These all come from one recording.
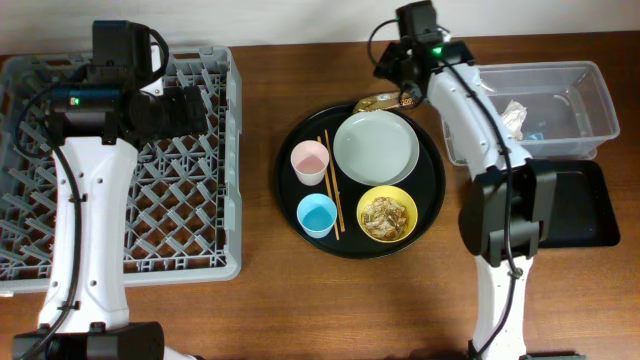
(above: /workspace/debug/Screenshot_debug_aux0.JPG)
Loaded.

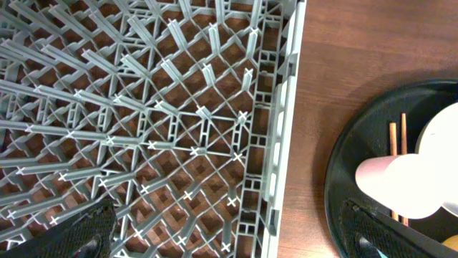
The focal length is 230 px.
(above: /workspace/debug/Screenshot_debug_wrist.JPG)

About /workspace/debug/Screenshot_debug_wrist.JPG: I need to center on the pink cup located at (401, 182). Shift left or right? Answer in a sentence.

Relative to my fingers, the pink cup located at (401, 182) is on my right.

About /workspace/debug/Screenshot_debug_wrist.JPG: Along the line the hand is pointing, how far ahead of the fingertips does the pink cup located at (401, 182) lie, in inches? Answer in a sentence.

For the fingertips to be even with the pink cup located at (401, 182), the arm must advance 6.0 inches.

